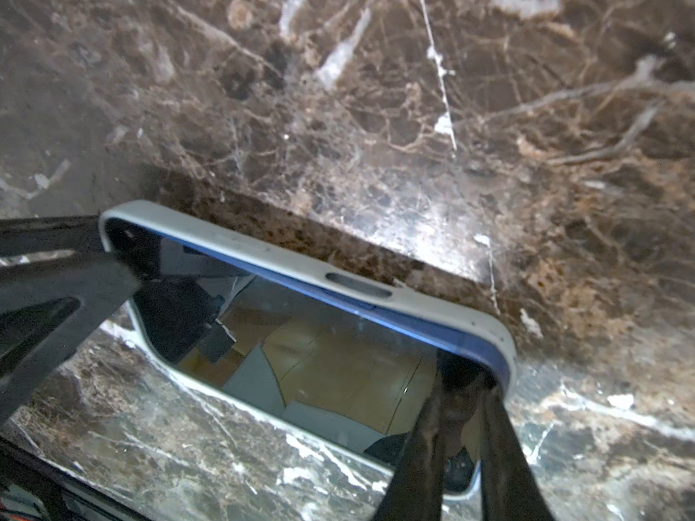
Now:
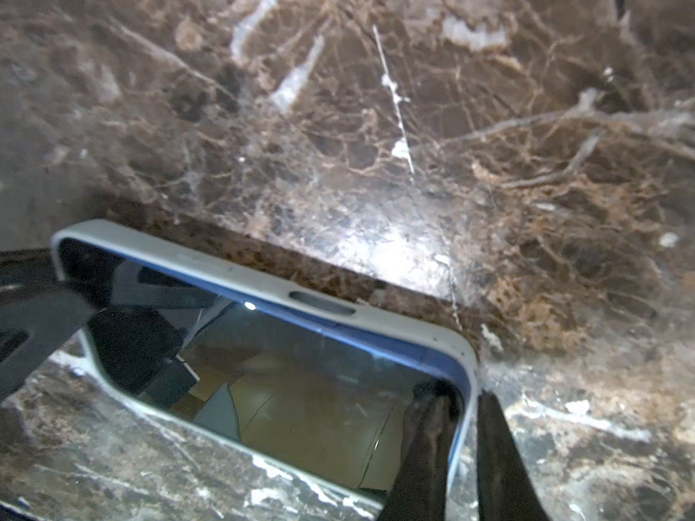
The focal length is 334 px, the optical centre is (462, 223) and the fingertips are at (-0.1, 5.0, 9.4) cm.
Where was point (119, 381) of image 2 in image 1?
[164, 353]
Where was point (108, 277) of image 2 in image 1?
[155, 249]
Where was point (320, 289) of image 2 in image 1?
[357, 269]
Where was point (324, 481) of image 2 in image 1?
[359, 456]
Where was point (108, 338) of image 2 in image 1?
[153, 310]
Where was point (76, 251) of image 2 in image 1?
[121, 229]
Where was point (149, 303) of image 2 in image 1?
[190, 272]
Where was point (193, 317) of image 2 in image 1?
[229, 284]
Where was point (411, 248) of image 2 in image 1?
[450, 228]
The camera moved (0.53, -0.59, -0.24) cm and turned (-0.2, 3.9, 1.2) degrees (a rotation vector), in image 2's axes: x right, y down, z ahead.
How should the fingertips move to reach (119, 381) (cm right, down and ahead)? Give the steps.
Same point in image 1: (164, 353)
Lens distortion: small, but non-square pixels can throw off triangulation
Depth ≈ 13.1 cm
Right of the camera ≈ -13.5 cm
Down from the camera ≈ 5.8 cm
From the fingertips = (right, down, depth) - fingertips = (-13.5, 5.8, 13.1) - (-0.1, 5.0, 9.4) = (-13.4, 0.8, 3.7) cm
Would the fingertips close on that exact spot? no
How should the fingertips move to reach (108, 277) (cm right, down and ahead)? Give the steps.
Same point in image 1: (155, 249)
Lens distortion: small, but non-square pixels can throw off triangulation
Depth ≈ 11.4 cm
Right of the camera ≈ -12.2 cm
Down from the camera ≈ 1.7 cm
From the fingertips = (right, down, depth) - fingertips = (-12.2, 1.7, 11.4) - (-0.1, 5.0, 9.4) = (-12.1, -3.3, 2.0) cm
Would the fingertips close on that exact spot? no
